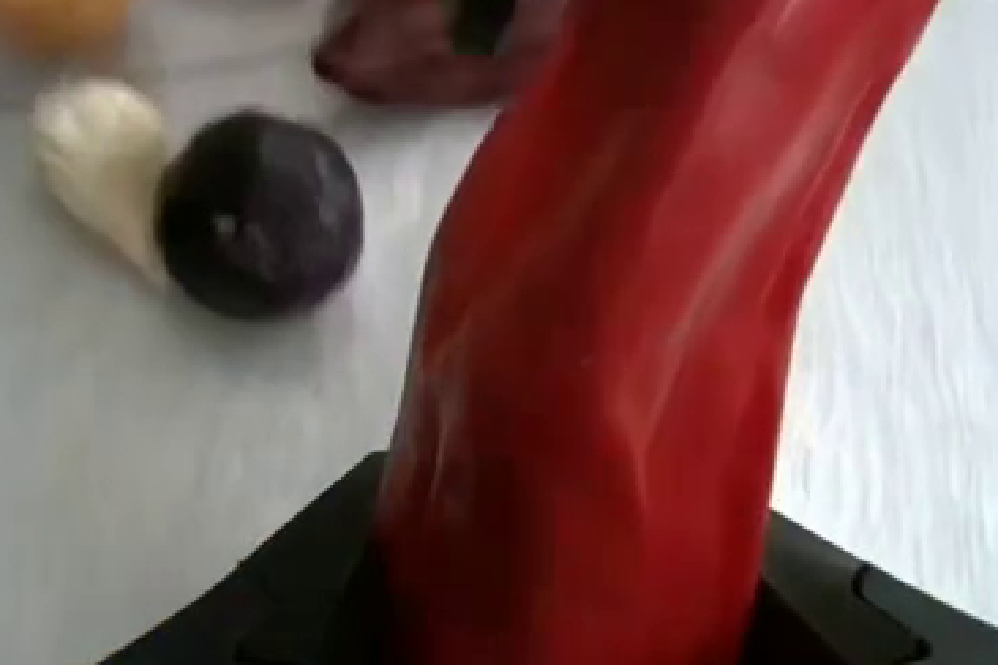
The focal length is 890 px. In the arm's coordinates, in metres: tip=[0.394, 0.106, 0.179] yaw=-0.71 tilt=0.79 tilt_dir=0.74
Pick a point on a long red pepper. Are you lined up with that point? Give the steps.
Long red pepper: at (606, 366)
Spot straight below the gripper: (524, 495)
Gap right in the picture ≈ -0.004 m
Gap up in the picture ≈ -0.003 m
Picture right, in the arm's axes = (cos(yaw), sin(yaw)) = (cos(-0.71), sin(-0.71)) = (0.758, -0.652)
Picture up, in the arm's axes = (-sin(yaw), cos(yaw)) = (0.652, 0.758)
Move = gap right · picture right + gap up · picture up = -0.004 · (0.758, -0.652) + (-0.003) · (0.652, 0.758) = (-0.005, 0.000) m
Target = tip + move = (0.394, 0.106) + (-0.005, 0.000) = (0.389, 0.106) m
Distance to move = √((-0.005)² + 0.000²) = 0.005 m
Lined up (within 0.02 m)? 0.005 < 0.02, so yes
